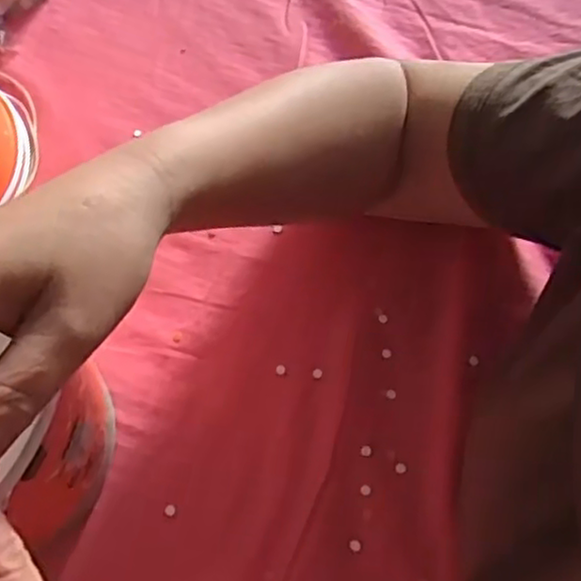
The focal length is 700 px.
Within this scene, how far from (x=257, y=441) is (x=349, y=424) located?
0.163ft

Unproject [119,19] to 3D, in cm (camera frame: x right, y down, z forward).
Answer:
(-13.0, -20.6, 51.1)

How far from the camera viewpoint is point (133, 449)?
0.383 meters

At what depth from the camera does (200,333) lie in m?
0.411

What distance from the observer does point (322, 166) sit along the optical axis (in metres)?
0.334

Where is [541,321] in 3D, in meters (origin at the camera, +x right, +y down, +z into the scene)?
(0.117, 0.014, 0.341)

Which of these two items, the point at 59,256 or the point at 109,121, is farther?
the point at 109,121

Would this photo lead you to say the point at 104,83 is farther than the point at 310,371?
Yes

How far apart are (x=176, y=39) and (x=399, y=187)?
0.226m

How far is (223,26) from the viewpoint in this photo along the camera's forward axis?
50.0 cm

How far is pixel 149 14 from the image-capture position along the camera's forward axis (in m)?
0.513

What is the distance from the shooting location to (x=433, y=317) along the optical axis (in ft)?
1.354

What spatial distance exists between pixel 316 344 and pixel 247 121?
152 mm

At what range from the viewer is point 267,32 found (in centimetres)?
49.7

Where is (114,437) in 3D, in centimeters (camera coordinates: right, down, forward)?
(-9.7, 8.1, 39.1)

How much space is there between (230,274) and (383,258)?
91 millimetres

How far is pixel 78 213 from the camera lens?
0.221 meters

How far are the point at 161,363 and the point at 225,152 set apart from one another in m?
0.164

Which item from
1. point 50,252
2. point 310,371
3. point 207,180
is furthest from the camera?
point 310,371

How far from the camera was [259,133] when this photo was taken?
0.298 metres

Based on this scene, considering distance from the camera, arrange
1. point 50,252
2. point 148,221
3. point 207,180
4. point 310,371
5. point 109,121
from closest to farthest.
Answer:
1. point 50,252
2. point 148,221
3. point 207,180
4. point 310,371
5. point 109,121

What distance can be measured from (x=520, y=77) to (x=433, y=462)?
0.198 m
